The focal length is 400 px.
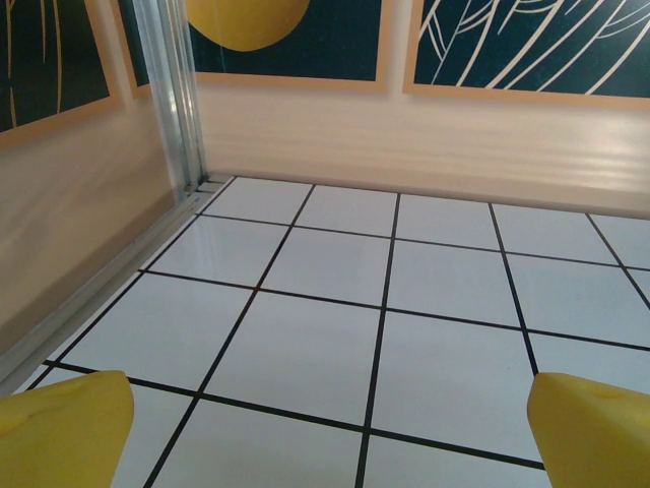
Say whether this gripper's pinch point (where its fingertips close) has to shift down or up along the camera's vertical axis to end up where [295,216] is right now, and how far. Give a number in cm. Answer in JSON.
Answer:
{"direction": "up", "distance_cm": 6.5}

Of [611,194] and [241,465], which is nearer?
[241,465]

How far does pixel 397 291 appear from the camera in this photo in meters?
0.32

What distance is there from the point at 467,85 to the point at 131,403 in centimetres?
43.6

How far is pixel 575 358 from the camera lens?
0.857ft

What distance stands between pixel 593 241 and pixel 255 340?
1.086 feet

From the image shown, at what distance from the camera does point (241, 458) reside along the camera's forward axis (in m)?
0.20

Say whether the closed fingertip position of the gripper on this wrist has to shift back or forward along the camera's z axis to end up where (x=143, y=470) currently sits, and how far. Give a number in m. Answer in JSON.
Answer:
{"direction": "forward", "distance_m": 0.104}

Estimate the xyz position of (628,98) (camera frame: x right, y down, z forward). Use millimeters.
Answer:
(305, -148, 398)

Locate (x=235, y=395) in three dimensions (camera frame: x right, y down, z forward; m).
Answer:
(-0.052, 0.088, 0.234)

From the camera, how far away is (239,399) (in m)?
0.23

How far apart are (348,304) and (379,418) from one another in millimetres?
96

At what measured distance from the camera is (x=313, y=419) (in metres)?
0.22

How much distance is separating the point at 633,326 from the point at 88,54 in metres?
0.50

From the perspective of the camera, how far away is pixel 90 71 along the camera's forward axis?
36.9 cm

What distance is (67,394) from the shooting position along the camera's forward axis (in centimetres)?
7.8

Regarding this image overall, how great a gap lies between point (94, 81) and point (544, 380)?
16.99 inches

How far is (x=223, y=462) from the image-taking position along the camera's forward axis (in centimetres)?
20.2

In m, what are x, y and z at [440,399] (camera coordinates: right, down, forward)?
(0.068, 0.089, 0.234)

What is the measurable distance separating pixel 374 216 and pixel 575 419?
345mm

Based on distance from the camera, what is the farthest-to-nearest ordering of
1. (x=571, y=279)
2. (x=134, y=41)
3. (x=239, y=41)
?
(x=239, y=41)
(x=134, y=41)
(x=571, y=279)

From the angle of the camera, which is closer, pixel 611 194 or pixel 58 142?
pixel 58 142

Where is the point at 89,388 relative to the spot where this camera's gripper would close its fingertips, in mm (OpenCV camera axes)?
(-49, -5, -13)

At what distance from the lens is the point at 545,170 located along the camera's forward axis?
0.45 m

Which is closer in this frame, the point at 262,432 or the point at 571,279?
the point at 262,432

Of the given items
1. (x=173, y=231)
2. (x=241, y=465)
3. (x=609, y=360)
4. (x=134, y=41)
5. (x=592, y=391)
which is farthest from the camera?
(x=134, y=41)

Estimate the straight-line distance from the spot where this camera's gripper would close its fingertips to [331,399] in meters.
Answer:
0.15
